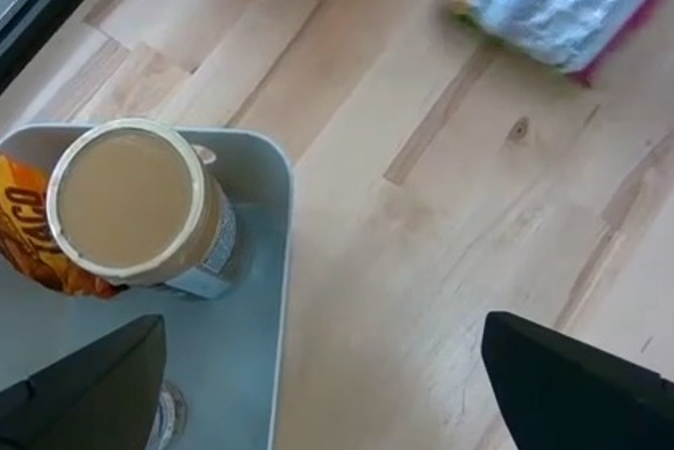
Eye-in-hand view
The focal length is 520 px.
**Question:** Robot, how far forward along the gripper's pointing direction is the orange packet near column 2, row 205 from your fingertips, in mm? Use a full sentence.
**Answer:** The axial distance from the jaws to the orange packet near column 2, row 205 is 106 mm.

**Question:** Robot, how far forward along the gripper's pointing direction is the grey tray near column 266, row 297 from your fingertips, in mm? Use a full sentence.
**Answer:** The axial distance from the jaws to the grey tray near column 266, row 297 is 159 mm.

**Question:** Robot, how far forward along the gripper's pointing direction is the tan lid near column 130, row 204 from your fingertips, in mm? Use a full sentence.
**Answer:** The axial distance from the jaws to the tan lid near column 130, row 204 is 81 mm.

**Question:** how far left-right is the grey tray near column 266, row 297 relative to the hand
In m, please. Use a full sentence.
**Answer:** Lining my fingers up with the grey tray near column 266, row 297 takes a sideways move of 0.017 m to the left.

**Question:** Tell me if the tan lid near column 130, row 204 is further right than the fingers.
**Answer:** No.

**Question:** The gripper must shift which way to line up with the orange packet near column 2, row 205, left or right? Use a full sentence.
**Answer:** Compared with the jaws, the orange packet near column 2, row 205 is off to the left.

